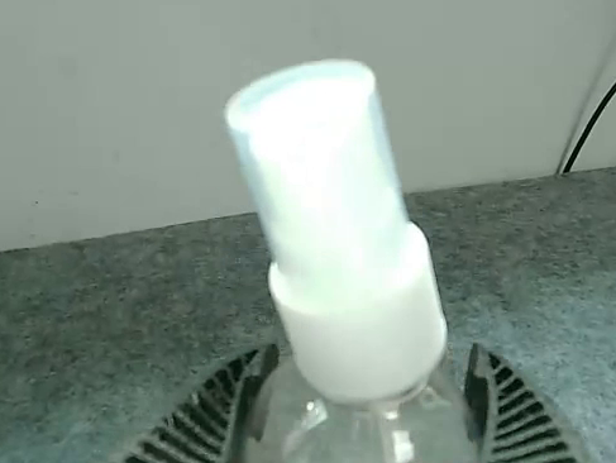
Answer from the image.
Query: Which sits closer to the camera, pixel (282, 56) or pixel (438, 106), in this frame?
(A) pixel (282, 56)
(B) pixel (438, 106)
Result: (A)
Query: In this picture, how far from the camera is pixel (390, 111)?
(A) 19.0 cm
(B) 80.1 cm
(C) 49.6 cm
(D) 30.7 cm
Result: (D)
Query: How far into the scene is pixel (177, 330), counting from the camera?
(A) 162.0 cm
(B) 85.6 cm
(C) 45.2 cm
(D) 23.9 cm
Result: (D)
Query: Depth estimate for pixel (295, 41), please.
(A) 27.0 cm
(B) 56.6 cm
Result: (A)
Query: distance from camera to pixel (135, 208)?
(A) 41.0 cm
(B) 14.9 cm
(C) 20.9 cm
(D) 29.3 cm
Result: (D)
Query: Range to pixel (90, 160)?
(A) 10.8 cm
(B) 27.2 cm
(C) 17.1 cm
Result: (B)
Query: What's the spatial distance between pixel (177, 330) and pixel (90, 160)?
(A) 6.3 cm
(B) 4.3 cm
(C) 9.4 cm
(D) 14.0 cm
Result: (C)
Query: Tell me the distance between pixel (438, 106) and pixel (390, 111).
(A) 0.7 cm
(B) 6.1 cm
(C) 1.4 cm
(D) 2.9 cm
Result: (D)
